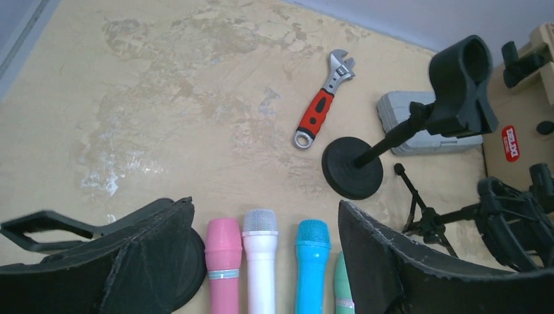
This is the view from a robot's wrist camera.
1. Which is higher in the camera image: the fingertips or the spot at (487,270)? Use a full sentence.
In the camera image, the fingertips appear higher than the spot at (487,270).
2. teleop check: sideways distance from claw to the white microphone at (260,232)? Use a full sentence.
The arm's lateral step to align the jaws with the white microphone at (260,232) is 1.8 cm left.
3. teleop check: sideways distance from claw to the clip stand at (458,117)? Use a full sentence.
The arm's lateral step to align the jaws with the clip stand at (458,117) is 17.3 cm right.
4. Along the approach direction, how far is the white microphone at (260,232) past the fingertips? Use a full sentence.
Ignoring sideways offset, the white microphone at (260,232) is ahead of the fingertips along the gripper's pointing direction by 8.2 cm.
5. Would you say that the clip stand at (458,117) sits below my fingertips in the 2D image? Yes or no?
No.
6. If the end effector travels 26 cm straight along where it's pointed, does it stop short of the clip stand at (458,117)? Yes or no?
no
